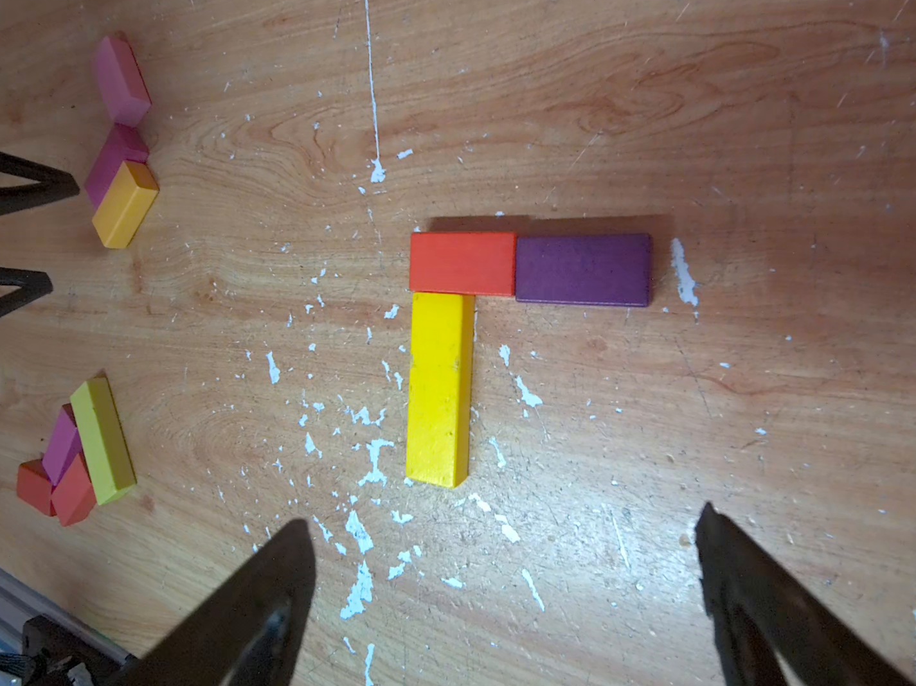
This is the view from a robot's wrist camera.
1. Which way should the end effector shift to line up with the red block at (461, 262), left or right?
left
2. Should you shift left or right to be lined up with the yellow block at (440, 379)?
left
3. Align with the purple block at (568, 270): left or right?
right
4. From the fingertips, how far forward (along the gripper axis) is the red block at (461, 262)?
0.136 m
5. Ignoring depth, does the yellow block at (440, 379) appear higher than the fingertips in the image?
yes
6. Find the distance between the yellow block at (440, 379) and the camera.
0.218 m
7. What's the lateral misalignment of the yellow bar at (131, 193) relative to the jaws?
0.289 m left
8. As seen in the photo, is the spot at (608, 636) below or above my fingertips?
below
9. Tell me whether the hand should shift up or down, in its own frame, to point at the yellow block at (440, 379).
down
